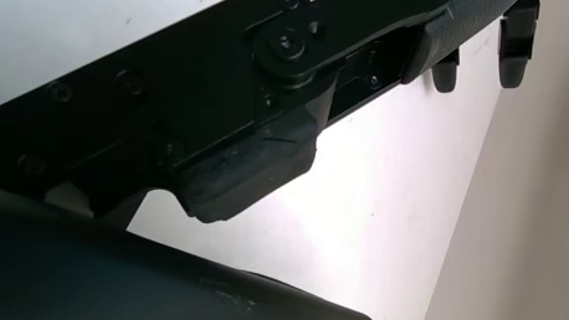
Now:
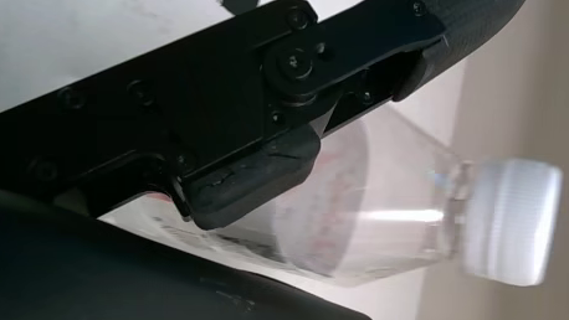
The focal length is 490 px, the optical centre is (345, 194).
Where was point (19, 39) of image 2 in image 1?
out of view
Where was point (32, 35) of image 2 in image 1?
out of view
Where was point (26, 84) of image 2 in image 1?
out of view
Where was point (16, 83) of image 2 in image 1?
out of view
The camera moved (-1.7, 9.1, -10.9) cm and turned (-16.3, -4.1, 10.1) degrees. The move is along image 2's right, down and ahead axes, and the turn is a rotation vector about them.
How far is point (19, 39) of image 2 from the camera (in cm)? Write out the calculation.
Match in image 1: out of view, so can't triangulate
Depth by eye ~ 17.2 cm
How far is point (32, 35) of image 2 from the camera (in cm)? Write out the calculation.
Match in image 1: out of view, so can't triangulate
Depth by eye ~ 17.5 cm
